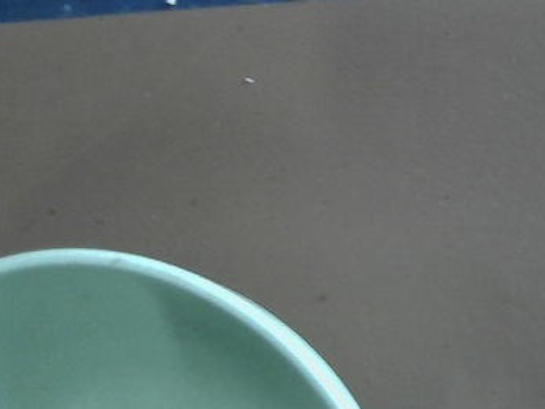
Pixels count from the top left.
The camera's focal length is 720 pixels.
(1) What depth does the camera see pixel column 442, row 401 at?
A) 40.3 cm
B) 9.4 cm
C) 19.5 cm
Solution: C) 19.5 cm
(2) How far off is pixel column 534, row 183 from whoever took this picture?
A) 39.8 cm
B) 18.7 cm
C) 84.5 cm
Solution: B) 18.7 cm
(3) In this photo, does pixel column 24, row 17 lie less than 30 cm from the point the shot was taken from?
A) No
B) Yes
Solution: B) Yes
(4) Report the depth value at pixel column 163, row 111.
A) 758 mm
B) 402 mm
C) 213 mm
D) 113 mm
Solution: C) 213 mm
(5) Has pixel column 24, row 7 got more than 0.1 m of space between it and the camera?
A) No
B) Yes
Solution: B) Yes
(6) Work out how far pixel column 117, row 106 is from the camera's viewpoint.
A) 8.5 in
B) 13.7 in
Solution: A) 8.5 in
